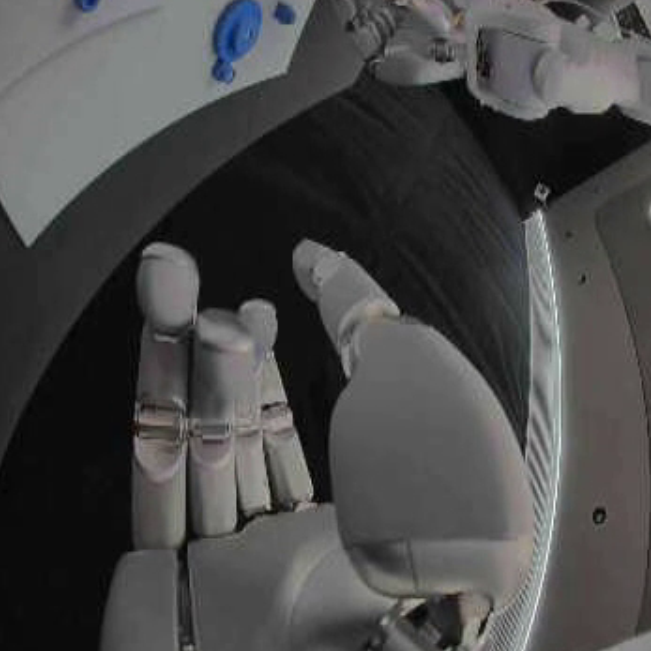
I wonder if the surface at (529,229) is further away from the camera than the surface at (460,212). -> Yes.
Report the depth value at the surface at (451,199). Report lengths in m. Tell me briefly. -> About 1.50 m from the camera.
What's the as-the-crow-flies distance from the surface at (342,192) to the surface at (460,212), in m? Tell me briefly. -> Best guess: 0.99 m.
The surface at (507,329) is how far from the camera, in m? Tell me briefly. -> Around 1.46 m.
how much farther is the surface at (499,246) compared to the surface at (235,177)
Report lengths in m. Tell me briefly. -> Estimated 0.97 m.
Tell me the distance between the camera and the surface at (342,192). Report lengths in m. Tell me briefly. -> Around 1.01 m.
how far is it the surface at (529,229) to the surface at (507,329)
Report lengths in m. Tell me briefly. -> roughly 1.56 m
